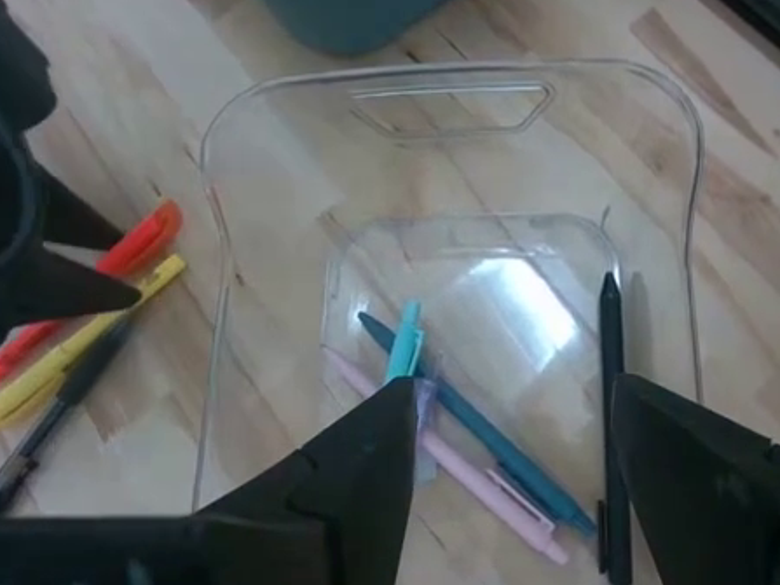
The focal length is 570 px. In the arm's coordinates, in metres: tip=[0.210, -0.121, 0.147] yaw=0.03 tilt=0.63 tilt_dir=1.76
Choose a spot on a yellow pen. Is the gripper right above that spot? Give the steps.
Yellow pen: pixel (30, 390)
Going straight down, the gripper lands at: (523, 428)
Gap right in the image ≈ -0.252 m
Gap up in the image ≈ 0.020 m
Image right, in the arm's axes = (cos(yaw), sin(yaw)) = (cos(0.03), sin(0.03)) = (1.000, 0.030)
Image up, in the arm's axes = (-sin(yaw), cos(yaw)) = (-0.030, 1.000)
Move = gap right × image right + gap up × image up = -0.252 × (1.000, 0.030) + 0.020 × (-0.030, 1.000) = (-0.253, 0.012) m
Target = tip + move = (0.210, -0.121) + (-0.253, 0.012) = (-0.043, -0.109) m
Distance to move = √((-0.253)² + 0.012²) = 0.253 m
Lined up (within 0.02 m)? 0.253 ≥ 0.02, so no
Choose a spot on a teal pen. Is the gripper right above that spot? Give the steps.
Teal pen: pixel (534, 481)
Going straight down, the gripper lands at: (523, 428)
Gap right in the image ≈ 0.004 m
Gap up in the image ≈ -0.023 m
Image right, in the arm's axes = (cos(yaw), sin(yaw)) = (cos(0.03), sin(0.03)) = (1.000, 0.030)
Image up, in the arm's axes = (-sin(yaw), cos(yaw)) = (-0.030, 1.000)
Move = gap right × image right + gap up × image up = 0.004 × (1.000, 0.030) + (-0.023) × (-0.030, 1.000) = (0.005, -0.023) m
Target = tip + move = (0.210, -0.121) + (0.005, -0.023) = (0.215, -0.144) m
Distance to move = √(0.005² + (-0.023)²) = 0.024 m
Lined up (within 0.02 m)? 0.024 ≥ 0.02, so no
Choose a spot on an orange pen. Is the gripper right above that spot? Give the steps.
Orange pen: pixel (142, 243)
Going straight down, the gripper lands at: (523, 428)
Gap right in the image ≈ -0.203 m
Gap up in the image ≈ 0.098 m
Image right, in the arm's axes = (cos(yaw), sin(yaw)) = (cos(0.03), sin(0.03)) = (1.000, 0.030)
Image up, in the arm's axes = (-sin(yaw), cos(yaw)) = (-0.030, 1.000)
Move = gap right × image right + gap up × image up = -0.203 × (1.000, 0.030) + 0.098 × (-0.030, 1.000) = (-0.206, 0.092) m
Target = tip + move = (0.210, -0.121) + (-0.206, 0.092) = (0.004, -0.029) m
Distance to move = √((-0.206)² + 0.092²) = 0.226 m
Lined up (within 0.02 m)? 0.226 ≥ 0.02, so no
